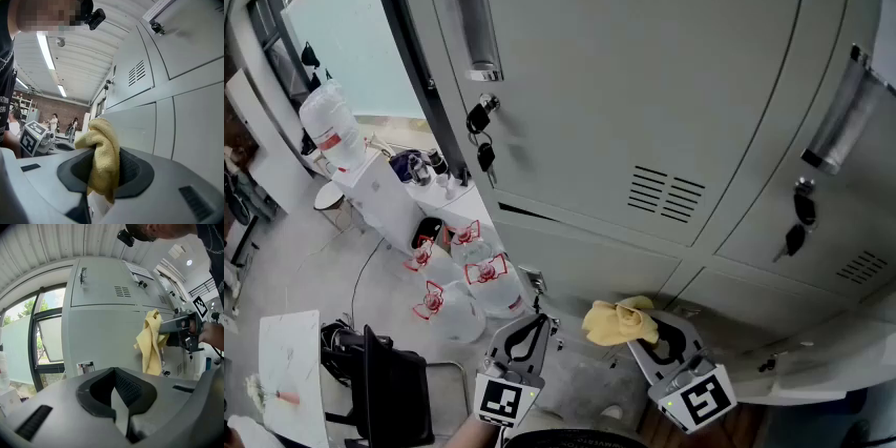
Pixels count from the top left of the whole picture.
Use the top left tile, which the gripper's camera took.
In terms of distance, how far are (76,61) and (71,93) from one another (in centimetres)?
248.3

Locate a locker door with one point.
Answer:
(189, 110)

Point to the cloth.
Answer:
(100, 156)

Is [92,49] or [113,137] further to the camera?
[92,49]

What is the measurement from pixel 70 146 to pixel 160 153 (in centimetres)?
25.7

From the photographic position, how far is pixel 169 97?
9.0 cm

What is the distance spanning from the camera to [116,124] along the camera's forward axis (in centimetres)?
21.1

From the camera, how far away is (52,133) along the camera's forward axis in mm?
192

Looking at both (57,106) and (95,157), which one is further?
(57,106)

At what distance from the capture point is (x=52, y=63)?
124.5 centimetres

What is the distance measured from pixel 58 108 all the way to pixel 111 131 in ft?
17.083

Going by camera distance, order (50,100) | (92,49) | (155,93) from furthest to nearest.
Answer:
(50,100) > (92,49) > (155,93)

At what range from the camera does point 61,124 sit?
3.895m

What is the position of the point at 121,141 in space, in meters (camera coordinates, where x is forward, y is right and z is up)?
(0.169, 0.026, -0.074)

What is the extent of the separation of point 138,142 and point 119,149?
48mm

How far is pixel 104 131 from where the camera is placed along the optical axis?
0.294ft

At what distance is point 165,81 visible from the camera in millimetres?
99

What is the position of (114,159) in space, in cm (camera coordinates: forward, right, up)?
(8.0, 0.3, -6.2)

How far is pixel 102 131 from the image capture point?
0.297 feet
